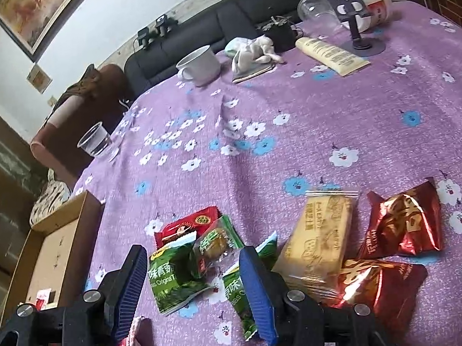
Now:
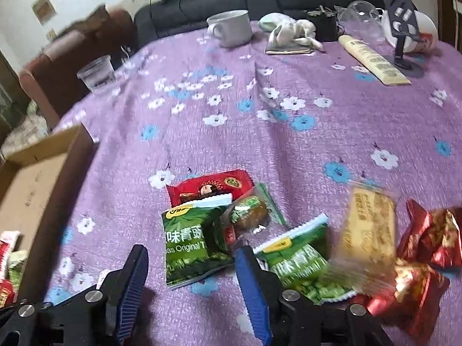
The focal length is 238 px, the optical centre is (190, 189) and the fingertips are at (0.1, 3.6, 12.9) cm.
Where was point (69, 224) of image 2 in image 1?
[88, 277]
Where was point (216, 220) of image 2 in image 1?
[191, 254]
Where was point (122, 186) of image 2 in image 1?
[125, 239]
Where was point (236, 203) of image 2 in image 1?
[201, 238]
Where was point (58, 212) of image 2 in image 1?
[78, 267]
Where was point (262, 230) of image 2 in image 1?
[226, 257]
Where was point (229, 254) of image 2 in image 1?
[201, 281]
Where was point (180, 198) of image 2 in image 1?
[163, 241]
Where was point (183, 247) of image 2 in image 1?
[161, 280]
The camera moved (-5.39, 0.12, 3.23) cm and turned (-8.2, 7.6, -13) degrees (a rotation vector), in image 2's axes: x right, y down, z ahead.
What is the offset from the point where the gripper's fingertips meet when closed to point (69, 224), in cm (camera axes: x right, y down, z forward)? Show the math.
Match in image 1: (88, 277)
Lens distortion: too large to triangulate
Depth by eye ≈ 22.2 cm
Right of the camera ≈ -12.6 cm
Down from the camera ≈ 3.6 cm
From the fingertips = (right, down, depth) - fingertips = (-12.6, 3.6, 22.2) - (0.1, 3.6, 12.9) = (-12.7, 0.0, 9.3) cm
Between the fingers? no
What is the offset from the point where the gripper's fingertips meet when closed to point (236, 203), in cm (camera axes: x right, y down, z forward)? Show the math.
Match in image 1: (201, 238)
Lens distortion: small
Corrected for the turn = (201, 238) rotated by (8.2, -7.6, 13) degrees = (162, 201)
Parallax in x = 162 - 236 = -74 px
Pixels from centre = 162 - 190 = -28 px
Depth = (focal length * move right - pixels from centre * move ahead) / parallax = (238 * (-5.39) - (-28) * 3.23) / (-74) = (-1282.82 - (-90.44)) / (-74) = -1192.38 / (-74) = 16.1 cm
Right of the camera = (x - centre x) * depth / focal length = (236 - 190) * 16.1 / 238 = 3.1 cm
Down from the camera = (y - centre y) * depth / focal length = (203 - 189) * 16.1 / 238 = 0.9 cm
From the fingertips = (right, down, depth) - fingertips = (3.1, 0.9, 16.1) - (0.1, 3.6, 12.9) = (3.0, -2.7, 3.2) cm
Between the fingers? no
